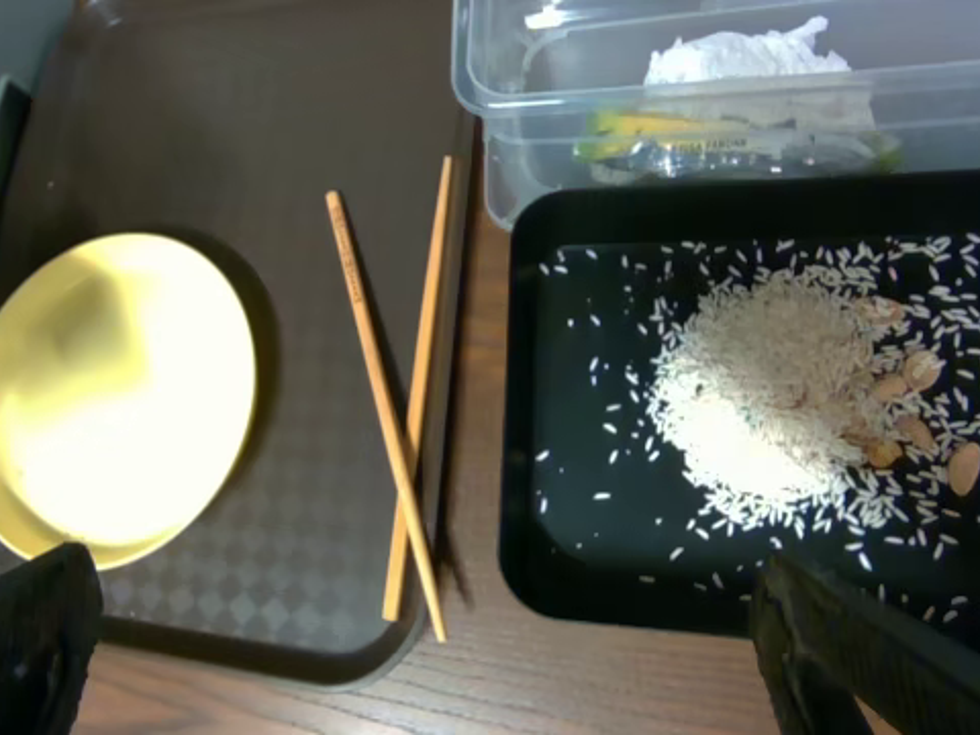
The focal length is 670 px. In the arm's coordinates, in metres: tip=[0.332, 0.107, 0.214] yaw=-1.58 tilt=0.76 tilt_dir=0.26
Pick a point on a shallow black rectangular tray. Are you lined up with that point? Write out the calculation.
Shallow black rectangular tray: at (582, 544)
Going straight down, the gripper lands at: (538, 578)
Error right in the picture ≈ 0.020 m
Error up in the picture ≈ 0.015 m
Picture right, in the arm's axes = (cos(yaw), sin(yaw)) = (cos(-1.58), sin(-1.58)) = (-0.009, -1.000)
Picture up, in the arm's axes = (-sin(yaw), cos(yaw)) = (1.000, -0.009)
Move = error right × picture right + error up × picture up = 0.020 × (-0.009, -1.000) + 0.015 × (1.000, -0.009) = (0.015, -0.020) m
Target = tip + move = (0.332, 0.107) + (0.015, -0.020) = (0.347, 0.087) m
Distance to move = √(0.015² + (-0.020)²) = 0.025 m
Lined up (within 0.02 m)? 0.025 ≥ 0.02, so no
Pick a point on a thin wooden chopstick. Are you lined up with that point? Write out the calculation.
Thin wooden chopstick: at (393, 435)
Going straight down, the gripper lands at: (538, 578)
Error right in the picture ≈ -0.067 m
Error up in the picture ≈ 0.066 m
Picture right, in the arm's axes = (cos(yaw), sin(yaw)) = (cos(-1.58), sin(-1.58)) = (-0.009, -1.000)
Picture up, in the arm's axes = (-sin(yaw), cos(yaw)) = (1.000, -0.009)
Move = error right × picture right + error up × picture up = -0.067 × (-0.009, -1.000) + 0.066 × (1.000, -0.009) = (0.067, 0.066) m
Target = tip + move = (0.332, 0.107) + (0.067, 0.066) = (0.399, 0.173) m
Distance to move = √(0.067² + 0.066²) = 0.094 m
Lined up (within 0.02 m)? 0.094 ≥ 0.02, so no
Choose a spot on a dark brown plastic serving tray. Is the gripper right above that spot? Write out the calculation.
Dark brown plastic serving tray: at (221, 109)
Going straight down, the gripper lands at: (538, 578)
Error right in the picture ≈ -0.182 m
Error up in the picture ≈ 0.277 m
Picture right, in the arm's axes = (cos(yaw), sin(yaw)) = (cos(-1.58), sin(-1.58)) = (-0.009, -1.000)
Picture up, in the arm's axes = (-sin(yaw), cos(yaw)) = (1.000, -0.009)
Move = error right × picture right + error up × picture up = -0.182 × (-0.009, -1.000) + 0.277 × (1.000, -0.009) = (0.279, 0.180) m
Target = tip + move = (0.332, 0.107) + (0.279, 0.180) = (0.611, 0.287) m
Distance to move = √(0.279² + 0.180²) = 0.332 m
Lined up (within 0.02 m)? 0.332 ≥ 0.02, so no
